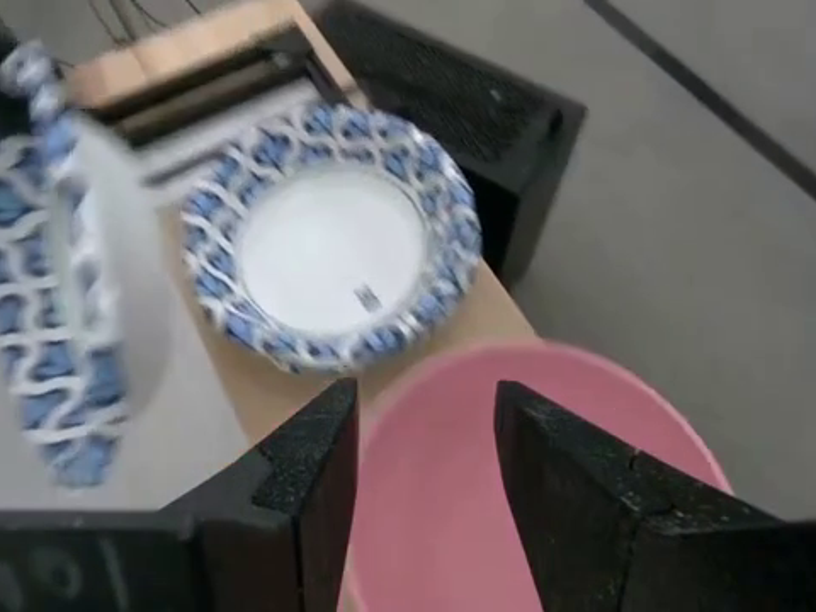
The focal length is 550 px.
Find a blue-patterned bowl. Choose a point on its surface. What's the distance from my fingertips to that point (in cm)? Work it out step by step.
Where the fingertips would meet: pixel (424, 401), depth ≈ 10.9 cm
Blue-patterned bowl: pixel (330, 223), depth ≈ 38.3 cm
Forward = object depth - fingertip depth = 38.3 - 10.9 = 27.4 cm
Right of the fingertips ≈ -3.8 cm
Down from the fingertips ≈ -7.7 cm
Total distance = √(forward² + right² + down²) = √(27.4² + (-3.8)² + (-7.7)²) = 28.7 cm
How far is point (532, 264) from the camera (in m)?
1.493
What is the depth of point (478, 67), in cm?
104.5
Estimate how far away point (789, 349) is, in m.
1.356
